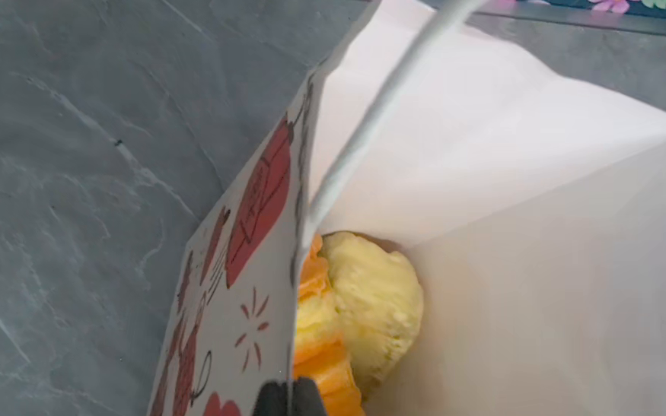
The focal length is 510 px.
> Give the depth of the surface at (29, 11) relative to the camera.
A: 393 mm B: 765 mm
A
> For the surface at (3, 164) and the surface at (331, 412), which is farther from the camera?
A: the surface at (331, 412) B: the surface at (3, 164)
B
> Does the camera see the surface at (36, 236) at a greater distance than the surface at (536, 30)?
A: No B: Yes
A
> Depth reading at the surface at (141, 211)?
A: 371 mm B: 764 mm
A
> How far off is the surface at (189, 173) from whoever took this picture?
A: 263 mm B: 387 mm
B
